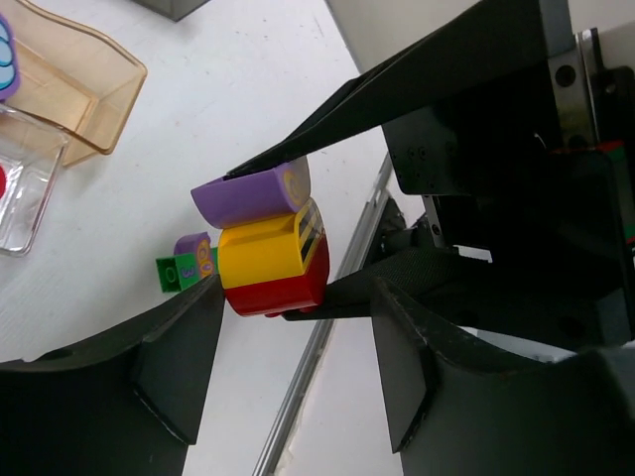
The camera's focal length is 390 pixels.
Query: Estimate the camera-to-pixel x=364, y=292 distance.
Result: 16.4 cm
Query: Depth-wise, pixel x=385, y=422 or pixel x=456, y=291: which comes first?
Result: pixel x=456, y=291
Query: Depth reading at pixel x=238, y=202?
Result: 13.7 cm
